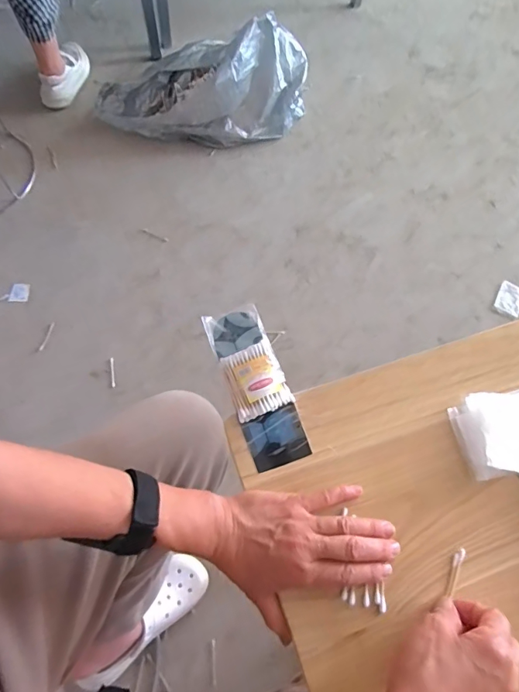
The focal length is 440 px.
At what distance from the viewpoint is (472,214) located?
1245 millimetres

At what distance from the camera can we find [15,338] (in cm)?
103.3

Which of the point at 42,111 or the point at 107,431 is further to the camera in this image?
the point at 42,111

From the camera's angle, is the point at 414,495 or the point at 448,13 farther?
the point at 448,13

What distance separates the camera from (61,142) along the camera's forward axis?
1.26 metres

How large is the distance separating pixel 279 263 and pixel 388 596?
88.1 centimetres

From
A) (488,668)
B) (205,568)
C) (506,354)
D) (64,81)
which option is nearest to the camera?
(488,668)

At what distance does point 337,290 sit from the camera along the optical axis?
1.13m

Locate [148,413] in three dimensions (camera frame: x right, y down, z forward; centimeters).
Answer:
(-13.3, 8.1, 52.3)

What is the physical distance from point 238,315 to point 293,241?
73.5 centimetres

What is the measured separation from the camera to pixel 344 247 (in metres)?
1.18

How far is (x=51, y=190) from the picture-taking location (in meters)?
1.21

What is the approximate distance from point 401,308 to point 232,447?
30.72 inches

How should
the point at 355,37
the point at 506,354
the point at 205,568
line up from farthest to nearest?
the point at 355,37
the point at 205,568
the point at 506,354

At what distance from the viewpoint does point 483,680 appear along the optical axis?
12.13 inches

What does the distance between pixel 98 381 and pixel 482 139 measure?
1337 millimetres

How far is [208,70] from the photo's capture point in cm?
128.7

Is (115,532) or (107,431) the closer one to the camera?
(115,532)

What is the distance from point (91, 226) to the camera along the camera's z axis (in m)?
1.15

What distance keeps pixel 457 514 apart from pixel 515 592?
0.08m

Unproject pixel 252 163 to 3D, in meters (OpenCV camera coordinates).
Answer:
(-0.021, -0.529, 1.277)

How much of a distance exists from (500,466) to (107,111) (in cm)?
136.1

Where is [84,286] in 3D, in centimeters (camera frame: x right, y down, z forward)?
(-43.4, -14.8, 108.6)
